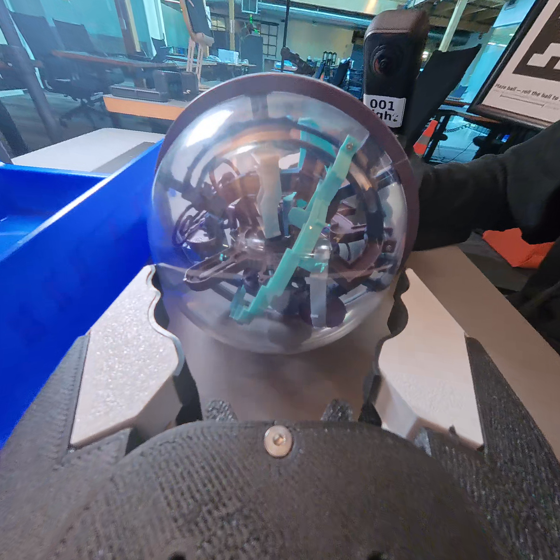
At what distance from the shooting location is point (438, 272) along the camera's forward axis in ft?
0.994

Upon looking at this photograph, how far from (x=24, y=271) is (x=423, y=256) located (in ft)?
1.272

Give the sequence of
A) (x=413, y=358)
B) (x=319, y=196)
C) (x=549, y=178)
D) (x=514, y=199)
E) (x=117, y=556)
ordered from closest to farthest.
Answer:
(x=117, y=556) → (x=413, y=358) → (x=319, y=196) → (x=549, y=178) → (x=514, y=199)

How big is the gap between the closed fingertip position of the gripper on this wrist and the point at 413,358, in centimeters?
9.8

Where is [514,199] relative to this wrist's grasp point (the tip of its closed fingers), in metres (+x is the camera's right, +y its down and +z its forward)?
(0.322, -0.097, 0.170)

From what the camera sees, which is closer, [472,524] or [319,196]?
[472,524]

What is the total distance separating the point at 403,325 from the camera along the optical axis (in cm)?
8.9

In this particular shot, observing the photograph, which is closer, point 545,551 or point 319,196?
point 545,551

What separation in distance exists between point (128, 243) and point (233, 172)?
0.491 ft

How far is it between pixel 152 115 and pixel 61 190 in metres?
0.472

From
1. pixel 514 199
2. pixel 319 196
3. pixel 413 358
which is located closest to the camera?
pixel 413 358

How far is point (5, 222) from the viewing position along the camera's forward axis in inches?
10.96

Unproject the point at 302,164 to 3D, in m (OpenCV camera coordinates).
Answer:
(0.010, -0.051, 0.104)

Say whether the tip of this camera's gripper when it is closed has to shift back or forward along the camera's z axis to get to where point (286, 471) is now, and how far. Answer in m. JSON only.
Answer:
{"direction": "back", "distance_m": 0.107}

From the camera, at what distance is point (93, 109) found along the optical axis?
322.7 centimetres

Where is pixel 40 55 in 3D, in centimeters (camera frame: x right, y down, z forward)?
(-271.3, -253.5, 265.7)

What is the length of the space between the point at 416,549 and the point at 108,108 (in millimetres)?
906

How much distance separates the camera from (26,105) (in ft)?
10.563

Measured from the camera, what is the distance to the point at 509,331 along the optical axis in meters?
0.240

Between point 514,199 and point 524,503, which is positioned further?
point 514,199

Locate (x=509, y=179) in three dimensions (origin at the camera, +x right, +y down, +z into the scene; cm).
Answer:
(31.5, -13.8, 32.3)

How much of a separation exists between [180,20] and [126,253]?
22.114ft

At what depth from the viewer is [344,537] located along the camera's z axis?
38 mm

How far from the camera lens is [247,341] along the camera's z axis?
0.122 metres

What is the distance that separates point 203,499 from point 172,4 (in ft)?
23.212

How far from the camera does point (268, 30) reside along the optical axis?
4.994 meters

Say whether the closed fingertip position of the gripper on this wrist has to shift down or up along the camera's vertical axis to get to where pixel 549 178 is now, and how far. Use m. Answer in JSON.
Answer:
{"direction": "up", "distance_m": 0.110}
